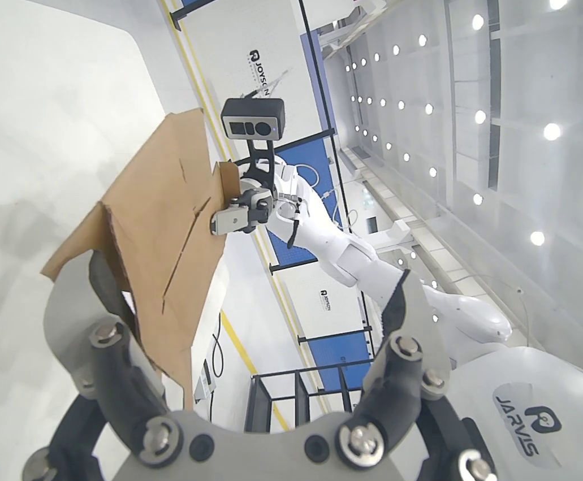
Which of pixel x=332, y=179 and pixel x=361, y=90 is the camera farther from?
pixel x=361, y=90

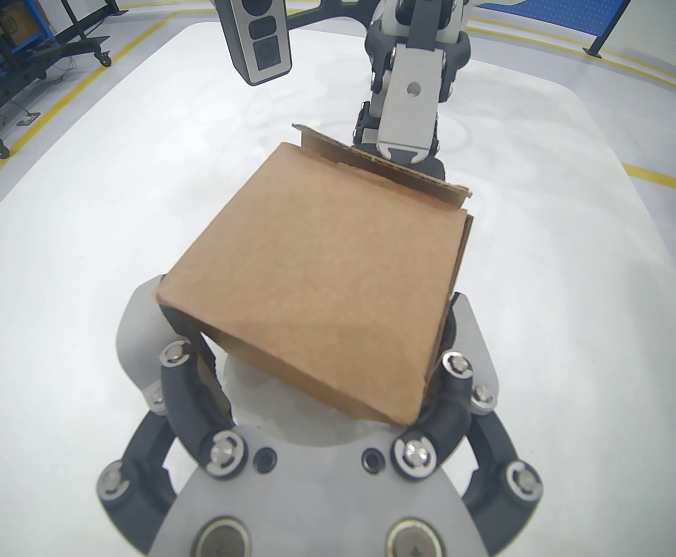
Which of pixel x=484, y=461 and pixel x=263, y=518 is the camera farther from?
pixel x=484, y=461

